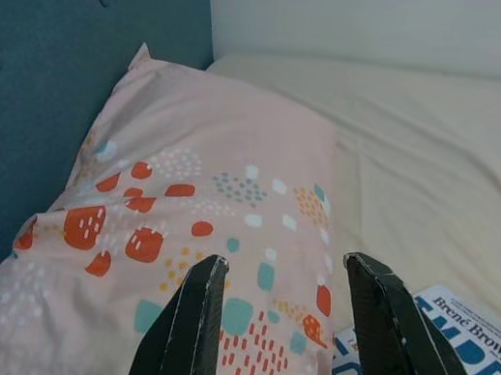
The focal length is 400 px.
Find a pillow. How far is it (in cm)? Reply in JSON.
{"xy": [197, 163], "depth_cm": 46.6}
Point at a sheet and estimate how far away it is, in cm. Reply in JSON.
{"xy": [452, 177], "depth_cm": 68.5}
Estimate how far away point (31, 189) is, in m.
0.470
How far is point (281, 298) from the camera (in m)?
0.365
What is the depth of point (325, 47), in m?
0.972
